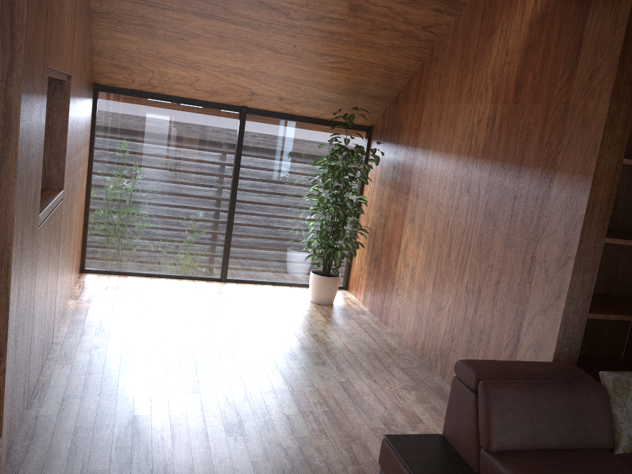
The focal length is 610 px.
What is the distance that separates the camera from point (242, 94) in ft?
16.7

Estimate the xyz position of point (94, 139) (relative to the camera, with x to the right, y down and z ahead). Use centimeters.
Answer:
(-178, -79, 500)

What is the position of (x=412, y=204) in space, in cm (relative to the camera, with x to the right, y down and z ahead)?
(73, -24, 463)

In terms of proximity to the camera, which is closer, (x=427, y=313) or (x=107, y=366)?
(x=107, y=366)

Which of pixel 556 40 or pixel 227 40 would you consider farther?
pixel 227 40

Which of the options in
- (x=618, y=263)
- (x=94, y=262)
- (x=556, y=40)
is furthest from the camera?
(x=94, y=262)

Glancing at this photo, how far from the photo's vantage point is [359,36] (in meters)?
4.40

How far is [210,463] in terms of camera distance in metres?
2.63

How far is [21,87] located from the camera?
6.89 ft

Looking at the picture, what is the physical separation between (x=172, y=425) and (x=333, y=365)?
1286mm

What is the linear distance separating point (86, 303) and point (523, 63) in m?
3.33

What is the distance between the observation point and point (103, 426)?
9.25 ft

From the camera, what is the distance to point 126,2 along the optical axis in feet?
13.3

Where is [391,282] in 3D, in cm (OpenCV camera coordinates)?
(60, 37, 487)

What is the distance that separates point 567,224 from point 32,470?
257 centimetres

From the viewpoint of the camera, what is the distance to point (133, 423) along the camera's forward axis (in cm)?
288

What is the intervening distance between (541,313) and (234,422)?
5.33ft

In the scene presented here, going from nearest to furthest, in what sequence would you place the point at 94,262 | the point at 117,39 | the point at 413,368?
the point at 413,368 < the point at 117,39 < the point at 94,262

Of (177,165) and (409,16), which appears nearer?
(409,16)

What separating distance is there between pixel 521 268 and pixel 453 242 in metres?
0.77

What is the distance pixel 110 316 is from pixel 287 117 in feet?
7.44

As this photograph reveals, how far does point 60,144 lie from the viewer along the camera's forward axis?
11.4ft

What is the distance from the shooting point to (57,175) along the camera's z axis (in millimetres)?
3512
